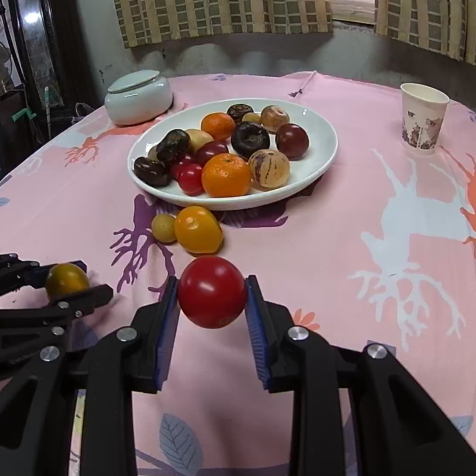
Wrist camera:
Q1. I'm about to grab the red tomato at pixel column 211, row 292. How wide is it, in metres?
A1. Around 0.031 metres

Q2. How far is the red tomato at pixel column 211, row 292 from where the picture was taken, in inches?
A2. Around 4.0 inches

